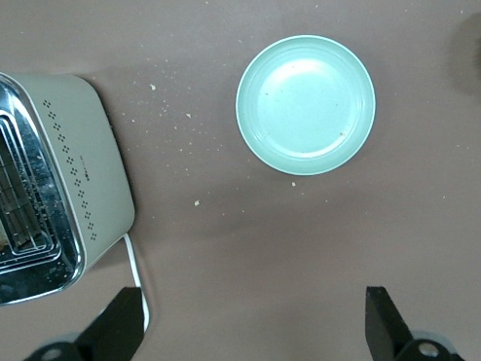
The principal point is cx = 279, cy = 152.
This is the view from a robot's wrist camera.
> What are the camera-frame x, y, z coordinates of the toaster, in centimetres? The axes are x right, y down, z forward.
(-24.0, 4.6, 38.9)
